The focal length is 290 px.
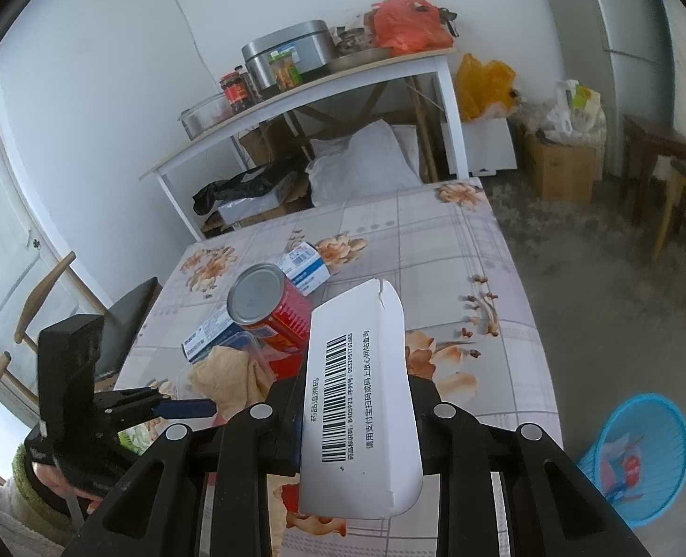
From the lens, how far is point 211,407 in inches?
8.93

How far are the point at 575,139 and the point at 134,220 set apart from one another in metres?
2.30

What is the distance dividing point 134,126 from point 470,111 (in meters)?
1.97

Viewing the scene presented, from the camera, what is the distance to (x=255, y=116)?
2.331 ft

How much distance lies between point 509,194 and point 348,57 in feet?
3.36

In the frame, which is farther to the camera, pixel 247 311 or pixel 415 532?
pixel 247 311

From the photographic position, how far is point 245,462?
5.7cm

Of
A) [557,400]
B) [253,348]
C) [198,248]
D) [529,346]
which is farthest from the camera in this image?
[198,248]

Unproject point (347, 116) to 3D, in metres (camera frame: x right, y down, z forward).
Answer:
(0.019, -1.011, 1.608)

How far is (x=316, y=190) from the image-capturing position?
117.9 cm

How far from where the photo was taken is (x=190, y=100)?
1.65 m

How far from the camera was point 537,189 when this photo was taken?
3.687ft

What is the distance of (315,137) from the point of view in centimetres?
174.2

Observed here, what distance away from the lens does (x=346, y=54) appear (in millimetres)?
687

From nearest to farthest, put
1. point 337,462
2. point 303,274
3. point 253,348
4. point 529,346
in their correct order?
point 337,462
point 529,346
point 253,348
point 303,274

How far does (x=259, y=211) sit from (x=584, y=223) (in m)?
1.38

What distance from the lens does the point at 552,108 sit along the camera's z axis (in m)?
0.99

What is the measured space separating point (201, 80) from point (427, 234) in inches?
93.81

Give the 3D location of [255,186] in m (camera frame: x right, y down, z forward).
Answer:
(-0.353, -0.372, 1.094)

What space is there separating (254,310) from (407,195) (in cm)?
35.9

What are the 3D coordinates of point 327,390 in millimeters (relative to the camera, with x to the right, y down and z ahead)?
(-5, 33, 81)

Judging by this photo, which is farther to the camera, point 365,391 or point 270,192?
point 270,192

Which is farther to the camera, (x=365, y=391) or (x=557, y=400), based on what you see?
(x=557, y=400)
